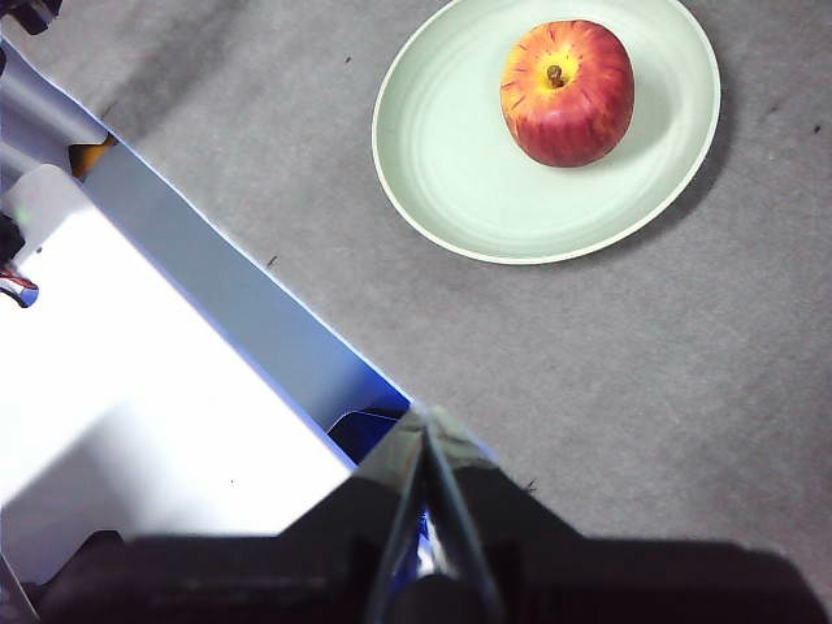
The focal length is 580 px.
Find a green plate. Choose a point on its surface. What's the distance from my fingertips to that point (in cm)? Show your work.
Where the fingertips would meet: at (425, 423), depth ≈ 13.4 cm
Green plate: at (455, 170), depth ≈ 36.8 cm
Forward = object depth - fingertip depth = 36.8 - 13.4 = 23.4 cm
Right of the fingertips ≈ 1.8 cm
Down from the fingertips ≈ -11.3 cm
Straight-line distance = √(forward² + right² + down²) = √(23.4² + 1.8² + (-11.3)²) = 26.0 cm
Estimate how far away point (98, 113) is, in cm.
47.7
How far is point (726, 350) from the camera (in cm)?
29.6
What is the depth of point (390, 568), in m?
0.085
